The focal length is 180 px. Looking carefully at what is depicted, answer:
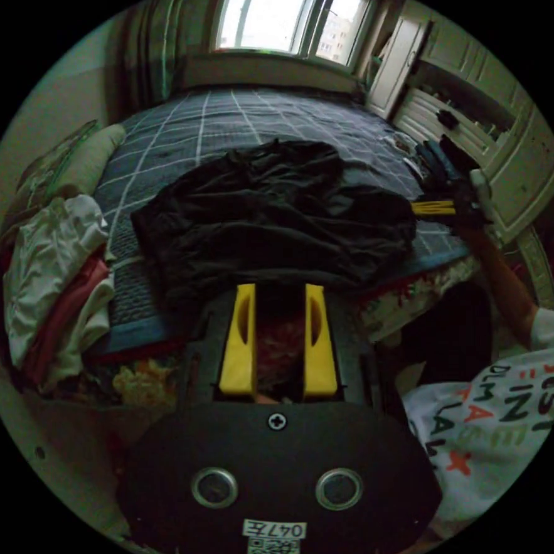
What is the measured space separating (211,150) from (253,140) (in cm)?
14.3

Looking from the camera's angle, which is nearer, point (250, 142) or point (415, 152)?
point (250, 142)

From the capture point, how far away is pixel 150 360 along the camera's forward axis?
185mm

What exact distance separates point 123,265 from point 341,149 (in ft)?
2.588

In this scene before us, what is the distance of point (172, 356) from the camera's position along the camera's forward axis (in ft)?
0.636

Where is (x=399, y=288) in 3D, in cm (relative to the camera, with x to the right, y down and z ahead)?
(24.5, 2.0, 30.3)

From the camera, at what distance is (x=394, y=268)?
313mm

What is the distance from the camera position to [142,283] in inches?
8.74

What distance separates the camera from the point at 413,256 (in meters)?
0.353

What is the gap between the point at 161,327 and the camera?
0.201 m

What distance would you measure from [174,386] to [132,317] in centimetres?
11.1

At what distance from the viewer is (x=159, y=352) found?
0.625 ft

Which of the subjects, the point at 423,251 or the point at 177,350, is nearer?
the point at 177,350

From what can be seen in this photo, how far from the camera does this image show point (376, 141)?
2.522ft

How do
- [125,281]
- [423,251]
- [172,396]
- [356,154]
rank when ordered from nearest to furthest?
[172,396], [125,281], [423,251], [356,154]

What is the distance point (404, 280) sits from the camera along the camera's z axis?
0.310 meters

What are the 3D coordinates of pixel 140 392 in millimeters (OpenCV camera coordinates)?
(-188, 154, 167)

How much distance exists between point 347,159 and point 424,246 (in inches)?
15.77

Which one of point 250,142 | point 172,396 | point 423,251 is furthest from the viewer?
point 250,142

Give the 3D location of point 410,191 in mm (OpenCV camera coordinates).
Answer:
(533, -356, 550)

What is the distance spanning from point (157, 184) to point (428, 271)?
682mm

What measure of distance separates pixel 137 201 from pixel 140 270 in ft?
0.626
